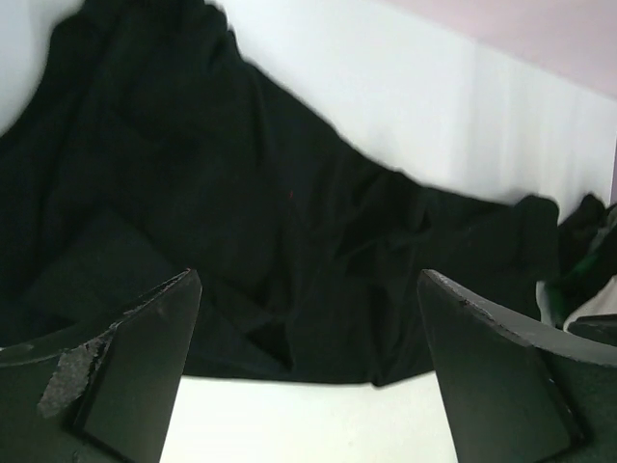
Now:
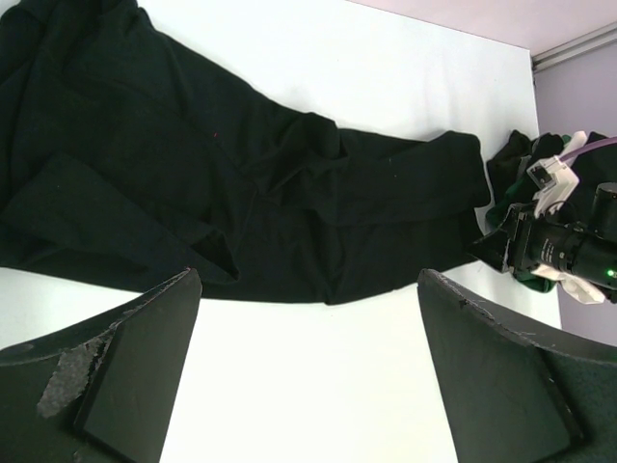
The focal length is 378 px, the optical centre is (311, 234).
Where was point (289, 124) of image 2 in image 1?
[372, 181]
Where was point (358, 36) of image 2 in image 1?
[457, 75]
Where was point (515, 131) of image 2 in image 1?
[590, 195]
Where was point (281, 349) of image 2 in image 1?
[318, 435]
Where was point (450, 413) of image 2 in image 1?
on the gripper
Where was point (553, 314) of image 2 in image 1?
hidden
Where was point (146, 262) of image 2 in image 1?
[190, 351]
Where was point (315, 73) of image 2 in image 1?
[406, 117]
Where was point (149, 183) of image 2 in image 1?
[206, 250]
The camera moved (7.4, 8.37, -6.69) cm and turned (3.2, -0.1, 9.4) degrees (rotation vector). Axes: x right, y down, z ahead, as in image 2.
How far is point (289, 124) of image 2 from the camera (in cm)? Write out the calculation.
Same point in image 1: (372, 181)
Lens distortion: small
With the camera's turn undone = (372, 181) rotated by (-3.2, 0.1, -9.4) degrees = (365, 193)
Parallax in x = 365 − 289 = 76 px
Pixels from centre = 365 − 311 = 54 px
Depth = (focal length × move right − pixels from centre × move ahead) ÷ parallax = (378 × 7.4 − 54 × (-6.69)) ÷ 76 = (2797.2 − (-361.26)) ÷ 76 = 3158.46 ÷ 76 = 41.6 cm
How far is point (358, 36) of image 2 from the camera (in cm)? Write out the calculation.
Same point in image 1: (457, 75)
Lens distortion: small
With the camera's turn undone = (457, 75) rotated by (-3.2, 0.1, -9.4) degrees = (429, 78)
Parallax in x = 429 − 358 = 71 px
Pixels from centre = 429 − 311 = 118 px
Depth = (focal length × move right − pixels from centre × move ahead) ÷ parallax = (378 × 7.4 − 118 × (-6.69)) ÷ 71 = (2797.2 − (-789.42)) ÷ 71 = 3586.62 ÷ 71 = 50.5 cm
